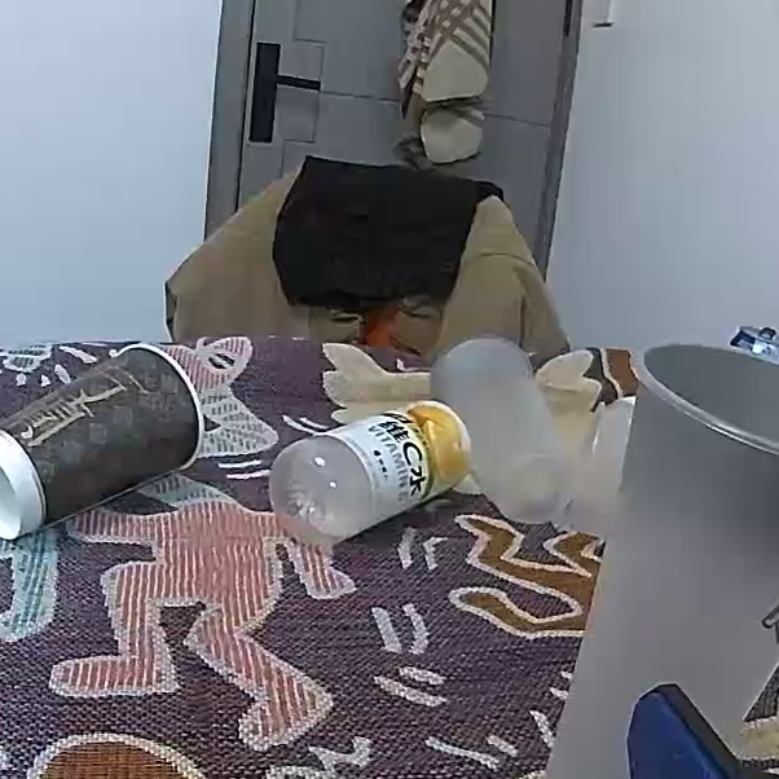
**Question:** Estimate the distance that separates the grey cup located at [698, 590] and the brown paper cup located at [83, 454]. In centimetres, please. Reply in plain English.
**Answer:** The actual distance between the grey cup located at [698, 590] and the brown paper cup located at [83, 454] is close to 33.6 centimetres.

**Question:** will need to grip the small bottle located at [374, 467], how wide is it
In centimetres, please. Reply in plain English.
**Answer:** The breadth of the small bottle located at [374, 467] is about 6.0 centimetres.

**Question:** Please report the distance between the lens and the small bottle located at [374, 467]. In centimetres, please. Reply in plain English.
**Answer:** In this image, the depth of the small bottle located at [374, 467] is roughly 45.0 centimetres.

